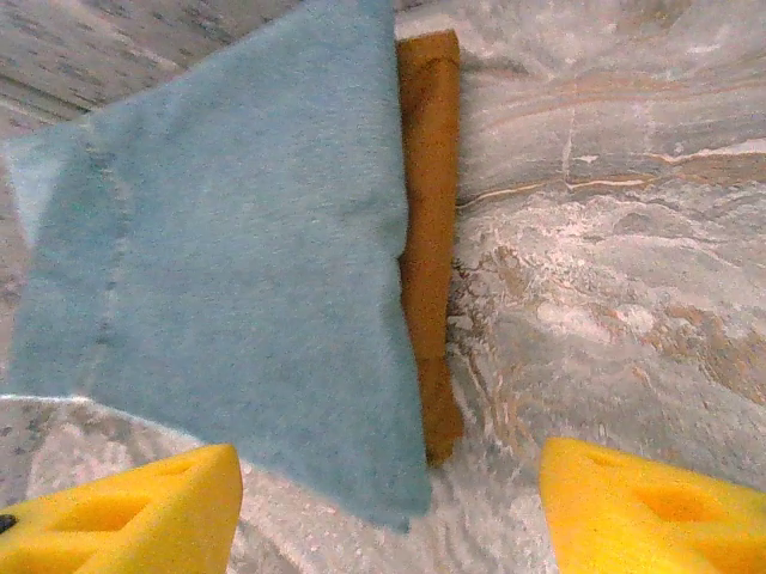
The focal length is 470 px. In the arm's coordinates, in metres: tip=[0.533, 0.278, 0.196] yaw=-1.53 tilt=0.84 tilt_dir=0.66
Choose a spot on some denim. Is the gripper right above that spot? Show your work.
Denim: at (213, 220)
Spot straight below the gripper: (576, 413)
Offset right in the picture ~ -0.186 m
Offset up in the picture ~ 0.120 m
Picture right, in the arm's axes = (cos(yaw), sin(yaw)) = (cos(-1.53), sin(-1.53)) = (0.041, -0.999)
Picture up, in the arm's axes = (-sin(yaw), cos(yaw)) = (0.999, 0.041)
Move = offset right * picture right + offset up * picture up = -0.186 * (0.041, -0.999) + 0.120 * (0.999, 0.041) = (0.112, 0.191) m
New position = tip + move = (0.533, 0.278) + (0.112, 0.191) = (0.645, 0.469) m
Length of the move = sqrt(0.112**2 + 0.191**2) = 0.221 m
Lined up (within 0.02 m)? 0.221 >= 0.02, so no
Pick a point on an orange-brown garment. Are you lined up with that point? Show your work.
Orange-brown garment: at (429, 59)
Spot straight below the gripper: (576, 413)
Offset right in the picture ~ -0.052 m
Offset up in the picture ~ 0.202 m
Picture right, in the arm's axes = (cos(yaw), sin(yaw)) = (cos(-1.53), sin(-1.53)) = (0.041, -0.999)
Picture up, in the arm's axes = (-sin(yaw), cos(yaw)) = (0.999, 0.041)
Move = offset right * picture right + offset up * picture up = -0.052 * (0.041, -0.999) + 0.202 * (0.999, 0.041) = (0.200, 0.060) m
New position = tip + move = (0.533, 0.278) + (0.200, 0.060) = (0.733, 0.338) m
Length of the move = sqrt(0.200**2 + 0.060**2) = 0.209 m
Lined up (within 0.02 m)? 0.209 >= 0.02, so no
